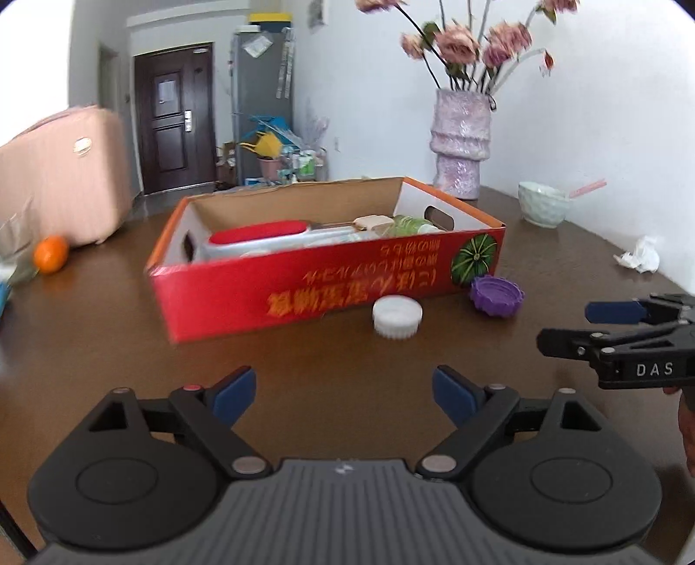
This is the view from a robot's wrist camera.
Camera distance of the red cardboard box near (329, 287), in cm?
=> 26.3 cm
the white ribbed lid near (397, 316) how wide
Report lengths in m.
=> 0.040 m
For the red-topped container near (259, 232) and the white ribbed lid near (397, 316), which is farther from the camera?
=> the red-topped container
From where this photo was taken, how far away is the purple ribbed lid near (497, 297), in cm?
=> 27.7 cm
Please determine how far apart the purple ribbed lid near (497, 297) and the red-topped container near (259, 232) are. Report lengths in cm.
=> 27.3 cm
